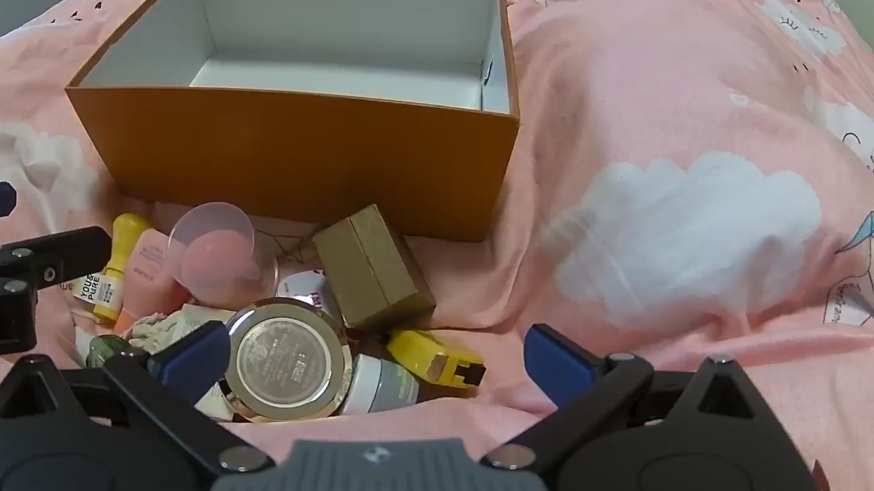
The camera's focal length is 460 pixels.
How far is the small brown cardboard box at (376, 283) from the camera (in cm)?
26.4
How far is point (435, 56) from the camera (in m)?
0.43
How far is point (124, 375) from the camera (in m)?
0.08
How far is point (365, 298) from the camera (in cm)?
24.6
